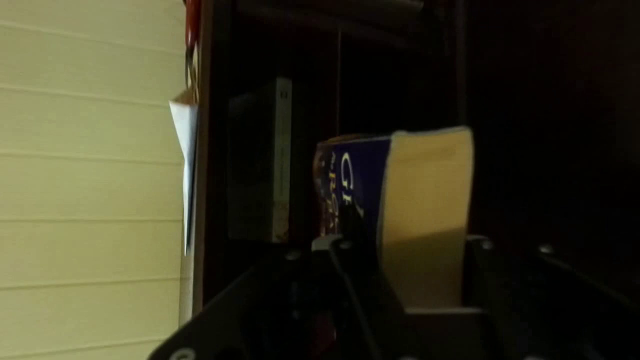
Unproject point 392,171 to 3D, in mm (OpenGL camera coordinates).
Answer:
(23, 4, -122)

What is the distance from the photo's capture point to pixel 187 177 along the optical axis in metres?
0.318

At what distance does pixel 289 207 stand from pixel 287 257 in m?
0.323

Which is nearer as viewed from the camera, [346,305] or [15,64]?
[346,305]

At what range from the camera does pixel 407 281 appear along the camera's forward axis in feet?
0.416

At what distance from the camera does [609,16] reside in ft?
0.827

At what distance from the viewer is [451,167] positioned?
0.392 feet

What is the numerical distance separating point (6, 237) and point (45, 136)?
5.16 inches

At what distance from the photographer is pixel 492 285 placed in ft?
0.322

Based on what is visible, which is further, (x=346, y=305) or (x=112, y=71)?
(x=112, y=71)

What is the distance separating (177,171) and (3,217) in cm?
20.4

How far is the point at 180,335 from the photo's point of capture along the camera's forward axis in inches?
3.41

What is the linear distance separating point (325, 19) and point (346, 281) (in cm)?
30.5

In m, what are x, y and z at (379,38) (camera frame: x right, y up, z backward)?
(0.058, 0.147, -0.376)

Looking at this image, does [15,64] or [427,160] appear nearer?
[427,160]

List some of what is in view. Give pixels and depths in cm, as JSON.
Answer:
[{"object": "book", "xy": [425, 200], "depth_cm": 12.2}]

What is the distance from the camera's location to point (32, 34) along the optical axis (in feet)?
1.548

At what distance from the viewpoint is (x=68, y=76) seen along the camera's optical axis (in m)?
0.483
